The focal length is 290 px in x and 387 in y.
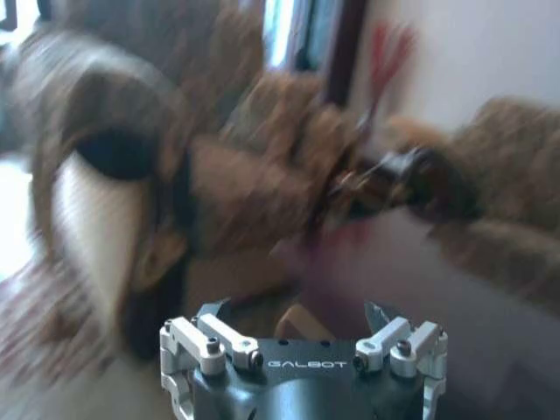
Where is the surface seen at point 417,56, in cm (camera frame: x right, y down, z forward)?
(113.3, -99.2, 238.8)

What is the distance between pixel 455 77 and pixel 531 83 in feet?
1.558

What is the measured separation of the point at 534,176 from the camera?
4.156 ft

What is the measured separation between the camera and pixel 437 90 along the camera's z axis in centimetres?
229.9

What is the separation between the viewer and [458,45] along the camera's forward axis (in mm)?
2171

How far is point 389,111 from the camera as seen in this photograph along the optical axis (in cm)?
243.1

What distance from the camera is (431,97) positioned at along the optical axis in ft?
7.527

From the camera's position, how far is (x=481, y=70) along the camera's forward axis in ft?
6.800

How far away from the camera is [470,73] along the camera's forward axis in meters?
2.128

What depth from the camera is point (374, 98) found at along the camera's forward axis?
102.78 inches

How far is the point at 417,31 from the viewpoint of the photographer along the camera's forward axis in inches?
92.71

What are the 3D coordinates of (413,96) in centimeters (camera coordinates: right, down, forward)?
(108.3, -72.9, 236.4)

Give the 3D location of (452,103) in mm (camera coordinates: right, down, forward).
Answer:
(1321, -641, 2208)
